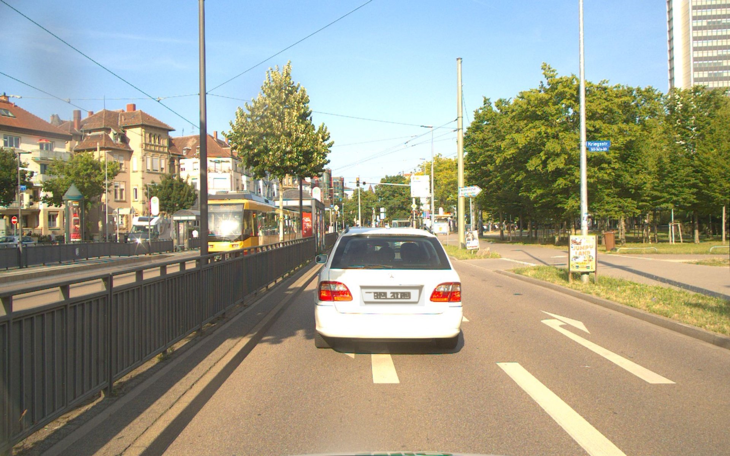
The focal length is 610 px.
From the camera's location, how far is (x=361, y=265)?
6.61 m

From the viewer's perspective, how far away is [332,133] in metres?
20.6

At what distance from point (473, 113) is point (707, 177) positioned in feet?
63.4

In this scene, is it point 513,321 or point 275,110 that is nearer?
point 513,321

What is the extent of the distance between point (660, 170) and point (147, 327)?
3820 cm

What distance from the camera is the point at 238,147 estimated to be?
19.3 metres

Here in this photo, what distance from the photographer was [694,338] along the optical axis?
8.49 metres

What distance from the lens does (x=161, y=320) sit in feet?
20.1

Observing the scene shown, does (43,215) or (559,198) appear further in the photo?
(43,215)

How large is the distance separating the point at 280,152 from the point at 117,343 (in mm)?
14405

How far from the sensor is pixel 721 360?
23.1 feet

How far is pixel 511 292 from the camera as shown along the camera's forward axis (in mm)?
14214

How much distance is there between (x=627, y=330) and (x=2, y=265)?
76.6 ft

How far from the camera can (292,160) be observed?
19.2 metres

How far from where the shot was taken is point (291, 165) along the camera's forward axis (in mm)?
19436

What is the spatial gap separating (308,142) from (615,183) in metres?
23.4

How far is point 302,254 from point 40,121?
67.0 m

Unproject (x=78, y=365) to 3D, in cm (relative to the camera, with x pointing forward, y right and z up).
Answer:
(431, -205, -95)

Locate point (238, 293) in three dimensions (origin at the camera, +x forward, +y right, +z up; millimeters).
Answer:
(10115, -2178, -1086)

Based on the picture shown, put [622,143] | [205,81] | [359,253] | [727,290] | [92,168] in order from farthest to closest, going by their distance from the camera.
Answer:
[92,168], [622,143], [727,290], [205,81], [359,253]

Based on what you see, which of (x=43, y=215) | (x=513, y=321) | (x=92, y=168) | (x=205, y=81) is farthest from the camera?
(x=43, y=215)

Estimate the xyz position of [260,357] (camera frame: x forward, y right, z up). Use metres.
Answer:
(7.24, -1.30, -1.49)

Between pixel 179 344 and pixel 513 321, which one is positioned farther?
pixel 513 321
